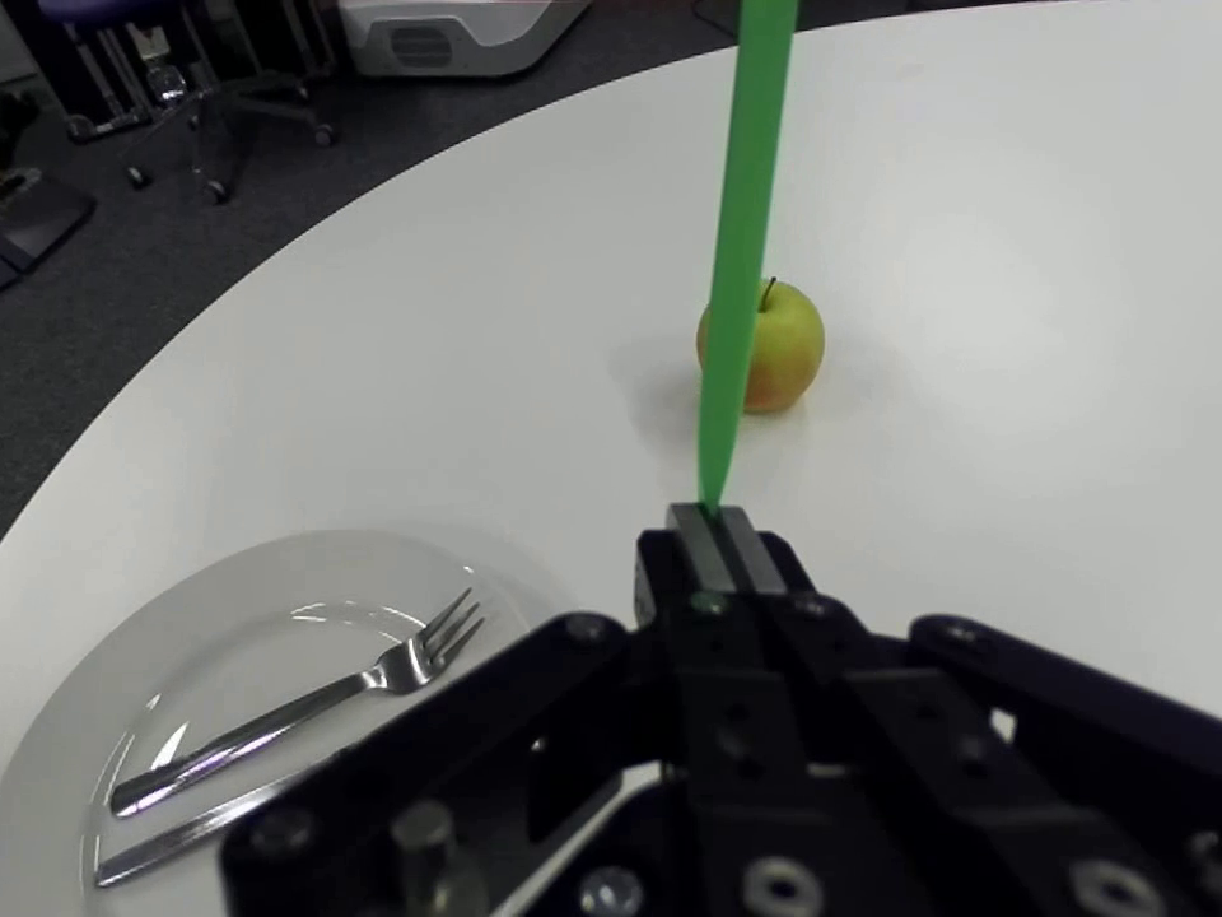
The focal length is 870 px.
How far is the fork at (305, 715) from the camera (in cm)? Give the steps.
True size ≈ 17.7 cm
Edges: (125, 817), (480, 618)
Size in pixels = √((480 - 125)² + (817 - 618)²) = 407 px
Distance from the camera = focal length · true size / size in pixels = 870 · 17.7 / 407 = 37.8 cm
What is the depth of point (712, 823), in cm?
7.8
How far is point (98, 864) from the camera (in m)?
0.37
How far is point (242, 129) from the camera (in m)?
2.76
